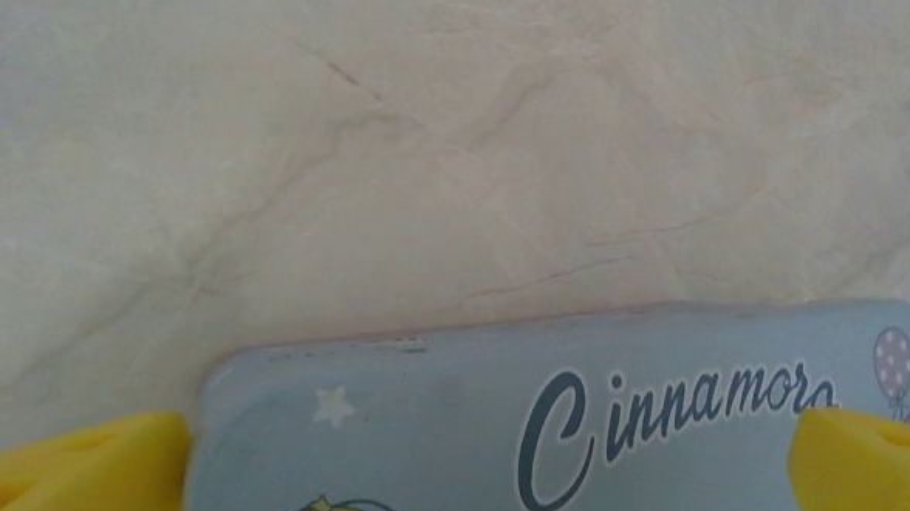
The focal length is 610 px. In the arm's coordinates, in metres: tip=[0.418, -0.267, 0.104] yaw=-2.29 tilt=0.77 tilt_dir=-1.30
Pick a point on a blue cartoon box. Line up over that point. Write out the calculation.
Blue cartoon box: at (599, 446)
Going straight down, the gripper lands at: (479, 438)
Error right in the picture ≈ 0.023 m
Error up in the picture ≈ -0.004 m
Picture right, in the arm's axes = (cos(yaw), sin(yaw)) = (cos(-2.29), sin(-2.29)) = (-0.659, -0.752)
Picture up, in the arm's axes = (-sin(yaw), cos(yaw)) = (0.752, -0.659)
Move = error right × picture right + error up × picture up = 0.023 × (-0.659, -0.752) + (-0.004) × (0.752, -0.659) = (-0.018, -0.015) m
New position = tip + move = (0.418, -0.267) + (-0.018, -0.015) = (0.400, -0.282) m
Length of the move = √((-0.018)² + (-0.015)²) = 0.023 m
Lined up before the move (within 0.02 m)? 0.023 ≥ 0.02, so no
